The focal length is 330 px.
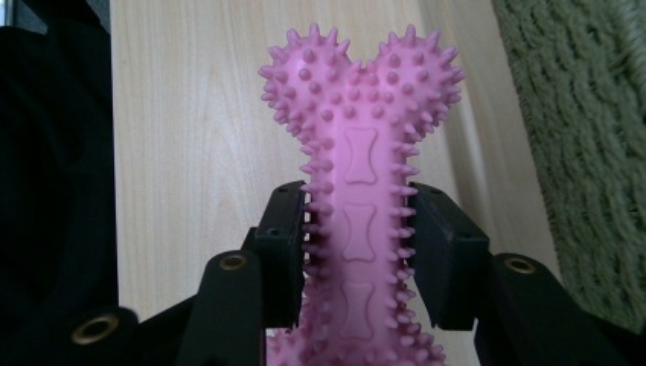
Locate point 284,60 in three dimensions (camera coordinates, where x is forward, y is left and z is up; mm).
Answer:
(78, 9, 29)

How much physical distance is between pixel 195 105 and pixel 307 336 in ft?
0.568

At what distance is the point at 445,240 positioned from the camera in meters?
0.068

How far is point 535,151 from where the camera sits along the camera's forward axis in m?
0.174

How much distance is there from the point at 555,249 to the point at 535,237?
1.0cm

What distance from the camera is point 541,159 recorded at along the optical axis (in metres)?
0.169

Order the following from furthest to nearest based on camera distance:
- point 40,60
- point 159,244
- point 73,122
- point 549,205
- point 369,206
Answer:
1. point 40,60
2. point 73,122
3. point 159,244
4. point 549,205
5. point 369,206

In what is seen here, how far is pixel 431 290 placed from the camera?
0.247 feet

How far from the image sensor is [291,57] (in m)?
0.077

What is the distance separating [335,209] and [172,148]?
163mm

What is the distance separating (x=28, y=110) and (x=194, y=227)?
0.217 m

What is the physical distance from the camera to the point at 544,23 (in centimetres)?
15.6

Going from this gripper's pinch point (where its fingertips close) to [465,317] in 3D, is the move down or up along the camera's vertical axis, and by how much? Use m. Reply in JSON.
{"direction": "down", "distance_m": 0.022}

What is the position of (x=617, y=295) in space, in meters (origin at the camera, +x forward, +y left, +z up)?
(0.132, -0.118, -0.045)

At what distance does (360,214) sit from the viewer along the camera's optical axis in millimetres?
74

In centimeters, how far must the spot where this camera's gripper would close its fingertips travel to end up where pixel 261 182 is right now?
9.3

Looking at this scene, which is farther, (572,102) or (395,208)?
(572,102)

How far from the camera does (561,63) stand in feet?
0.494

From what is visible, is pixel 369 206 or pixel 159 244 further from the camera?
pixel 159 244

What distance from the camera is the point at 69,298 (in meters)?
0.250

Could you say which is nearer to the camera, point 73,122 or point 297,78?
point 297,78

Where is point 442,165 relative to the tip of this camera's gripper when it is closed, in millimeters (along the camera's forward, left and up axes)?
(72, -58, 16)

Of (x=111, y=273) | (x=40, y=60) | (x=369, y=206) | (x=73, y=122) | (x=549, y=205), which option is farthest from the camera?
(x=40, y=60)

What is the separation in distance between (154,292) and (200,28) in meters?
0.168

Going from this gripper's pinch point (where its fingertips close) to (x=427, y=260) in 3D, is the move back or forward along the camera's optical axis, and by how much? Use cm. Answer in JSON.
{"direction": "back", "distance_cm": 3.5}

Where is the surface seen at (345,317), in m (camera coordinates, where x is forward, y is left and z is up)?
(0.073, -0.005, -0.030)

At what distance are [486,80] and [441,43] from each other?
0.113 ft
